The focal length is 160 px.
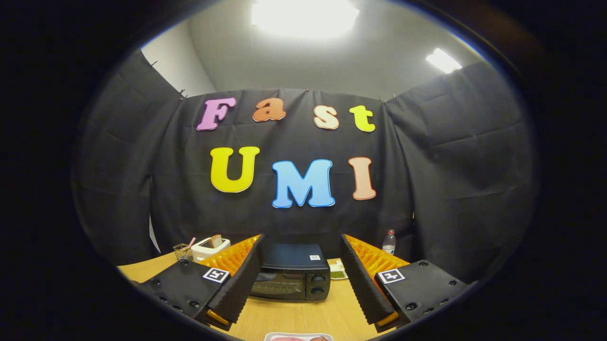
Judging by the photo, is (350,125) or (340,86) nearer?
(350,125)

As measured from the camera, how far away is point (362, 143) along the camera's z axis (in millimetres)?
1056

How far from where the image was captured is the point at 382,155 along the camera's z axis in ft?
3.43

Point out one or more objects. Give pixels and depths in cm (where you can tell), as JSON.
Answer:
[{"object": "water bottle", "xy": [389, 242]}, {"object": "black toaster oven", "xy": [294, 275], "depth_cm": 33.0}, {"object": "wooden table", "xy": [303, 318]}, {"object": "white pop-up toaster", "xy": [206, 249], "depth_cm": 45.1}, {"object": "small wire basket", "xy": [182, 251]}]

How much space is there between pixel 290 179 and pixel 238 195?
0.33 m

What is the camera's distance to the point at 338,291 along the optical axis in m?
0.41

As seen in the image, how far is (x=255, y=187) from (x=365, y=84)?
260.6cm

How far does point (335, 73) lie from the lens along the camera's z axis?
202.5 cm

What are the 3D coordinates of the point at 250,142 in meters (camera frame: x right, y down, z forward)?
(-0.383, -0.264, 0.966)

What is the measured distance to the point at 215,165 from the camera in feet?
2.94

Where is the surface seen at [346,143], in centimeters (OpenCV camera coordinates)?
(27.4, -26.4, 103.9)

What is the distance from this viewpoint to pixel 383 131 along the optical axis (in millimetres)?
1097

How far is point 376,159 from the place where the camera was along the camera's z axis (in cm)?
103.3

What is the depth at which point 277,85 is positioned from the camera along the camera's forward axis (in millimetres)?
2370

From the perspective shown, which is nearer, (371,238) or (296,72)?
(371,238)

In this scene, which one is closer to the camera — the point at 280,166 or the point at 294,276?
the point at 294,276

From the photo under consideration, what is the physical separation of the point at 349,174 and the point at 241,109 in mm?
987

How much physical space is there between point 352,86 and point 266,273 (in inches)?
115.36
